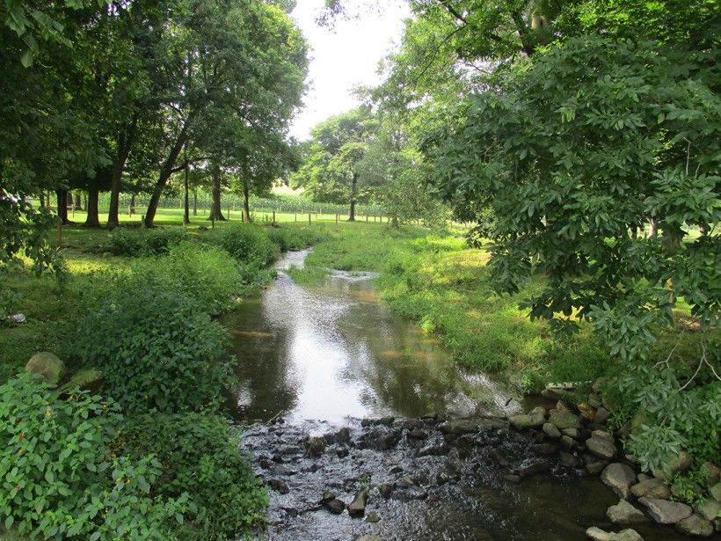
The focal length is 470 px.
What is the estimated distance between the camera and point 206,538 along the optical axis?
4961 mm

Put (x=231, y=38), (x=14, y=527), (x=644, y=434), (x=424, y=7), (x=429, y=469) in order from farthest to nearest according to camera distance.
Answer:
(x=231, y=38) → (x=424, y=7) → (x=429, y=469) → (x=644, y=434) → (x=14, y=527)

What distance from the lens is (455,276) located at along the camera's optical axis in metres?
19.6

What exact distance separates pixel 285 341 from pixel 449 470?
6932 millimetres

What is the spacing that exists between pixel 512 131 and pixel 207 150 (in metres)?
22.4

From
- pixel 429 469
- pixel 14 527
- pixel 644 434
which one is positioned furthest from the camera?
pixel 429 469

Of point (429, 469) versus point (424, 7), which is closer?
point (429, 469)

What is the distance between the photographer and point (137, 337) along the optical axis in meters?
6.63

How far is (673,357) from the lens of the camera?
837 centimetres

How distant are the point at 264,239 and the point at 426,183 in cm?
2004

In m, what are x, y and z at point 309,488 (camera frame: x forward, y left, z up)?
(6.64, 0.72, -3.06)

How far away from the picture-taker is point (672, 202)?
496 centimetres

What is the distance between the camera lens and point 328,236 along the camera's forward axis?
129ft

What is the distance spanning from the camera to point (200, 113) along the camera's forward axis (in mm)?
23438

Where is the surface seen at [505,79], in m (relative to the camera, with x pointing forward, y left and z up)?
(11.61, -3.55, 4.68)

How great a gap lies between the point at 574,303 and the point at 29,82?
8.00m

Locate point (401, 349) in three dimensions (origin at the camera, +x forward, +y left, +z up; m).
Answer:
(13.05, -1.13, -2.18)

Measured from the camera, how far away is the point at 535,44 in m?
12.6

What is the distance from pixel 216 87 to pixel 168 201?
4493 centimetres

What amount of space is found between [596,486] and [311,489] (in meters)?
4.25

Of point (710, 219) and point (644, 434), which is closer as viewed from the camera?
point (710, 219)

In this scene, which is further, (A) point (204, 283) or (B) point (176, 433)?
(A) point (204, 283)

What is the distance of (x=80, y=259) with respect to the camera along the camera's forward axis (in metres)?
16.8
